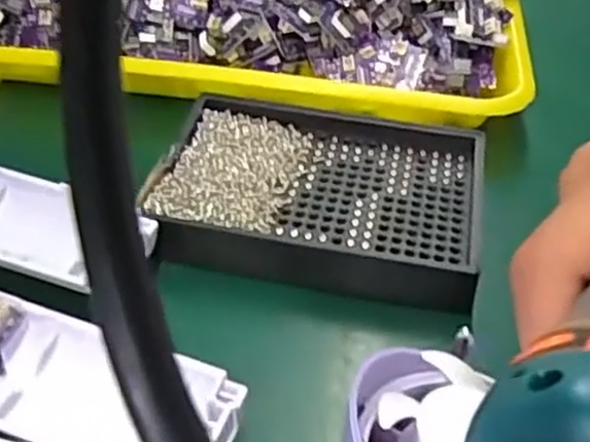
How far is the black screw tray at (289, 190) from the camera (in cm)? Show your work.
Opposite edges: (140, 188), (479, 234)
Physical span ≈ 15.1 cm
Span in pixels = √((479 - 140)² + (234 - 188)²) = 342 px
Focal length ≈ 740 px
Distance = focal length × physical span / span in pixels = 740 × 15.1 / 342 = 32.7 cm
